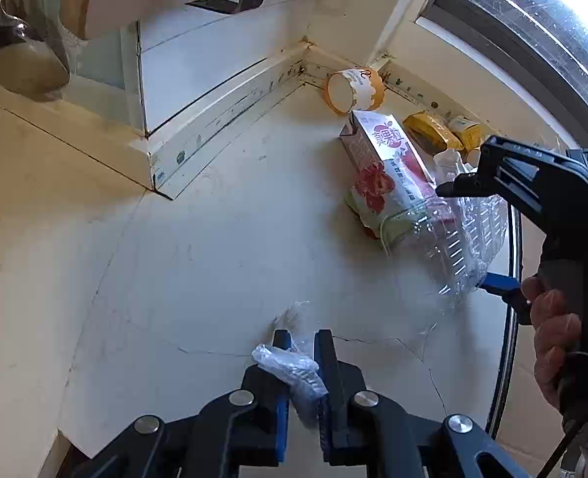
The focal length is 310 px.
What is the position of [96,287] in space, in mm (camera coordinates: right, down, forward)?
(-133, 30, 174)

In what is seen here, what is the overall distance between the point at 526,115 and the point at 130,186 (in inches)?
20.60

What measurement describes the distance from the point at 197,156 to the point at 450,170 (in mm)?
233

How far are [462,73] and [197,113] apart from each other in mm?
380

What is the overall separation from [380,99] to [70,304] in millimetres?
352

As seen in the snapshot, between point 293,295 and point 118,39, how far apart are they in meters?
0.206

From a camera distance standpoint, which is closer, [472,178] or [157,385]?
[157,385]

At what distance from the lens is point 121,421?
13.7cm

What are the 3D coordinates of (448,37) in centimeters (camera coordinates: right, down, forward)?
(23.4, -31.6, 35.2)

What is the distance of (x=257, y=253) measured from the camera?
217 millimetres

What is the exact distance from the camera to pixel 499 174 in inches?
6.56

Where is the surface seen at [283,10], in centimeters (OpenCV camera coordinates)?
(-1.0, -23.1, 24.5)

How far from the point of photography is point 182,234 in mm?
209

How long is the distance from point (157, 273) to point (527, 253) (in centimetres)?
39.4

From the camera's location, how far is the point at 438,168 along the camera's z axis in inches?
10.80

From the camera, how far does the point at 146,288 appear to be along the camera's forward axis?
0.602ft

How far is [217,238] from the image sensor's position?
0.215m

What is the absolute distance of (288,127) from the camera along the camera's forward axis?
29.6cm

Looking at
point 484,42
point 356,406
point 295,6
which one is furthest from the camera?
point 484,42

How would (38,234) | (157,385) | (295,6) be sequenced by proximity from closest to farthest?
(157,385) → (38,234) → (295,6)

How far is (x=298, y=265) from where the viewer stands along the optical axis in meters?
0.221

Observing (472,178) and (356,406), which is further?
(472,178)

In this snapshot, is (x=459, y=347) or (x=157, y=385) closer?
(x=157, y=385)
